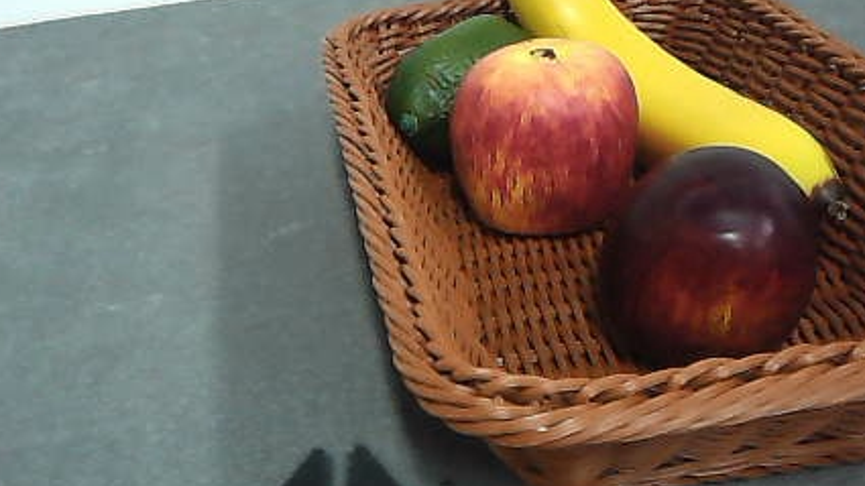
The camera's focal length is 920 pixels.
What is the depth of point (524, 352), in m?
0.30
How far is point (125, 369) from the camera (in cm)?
33.7
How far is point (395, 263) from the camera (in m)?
0.27
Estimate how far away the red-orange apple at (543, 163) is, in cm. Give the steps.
True span ≈ 7.2 cm
Edges: (543, 39), (543, 232)
Apparent span = 232 − 39 = 193 px
Depth = focal length × true span ÷ apparent span = 920 × 7.2 ÷ 193 = 34.3 cm
